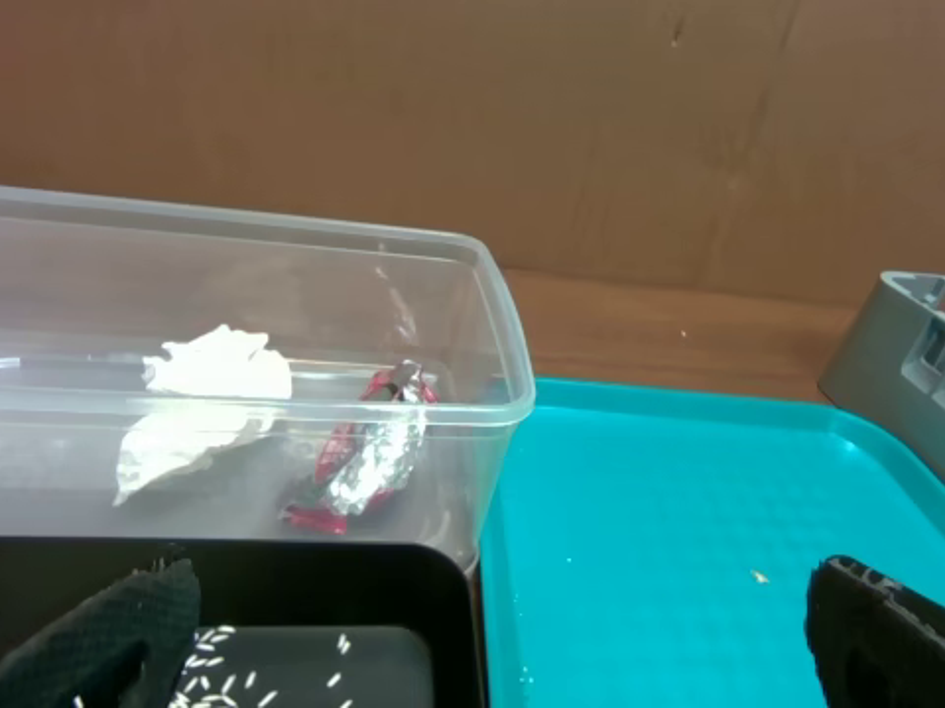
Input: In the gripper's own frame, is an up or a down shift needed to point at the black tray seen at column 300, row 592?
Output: down
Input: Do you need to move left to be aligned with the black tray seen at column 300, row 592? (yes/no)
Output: Yes
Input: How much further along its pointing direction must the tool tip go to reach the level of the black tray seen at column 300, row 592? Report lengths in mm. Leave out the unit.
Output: 116
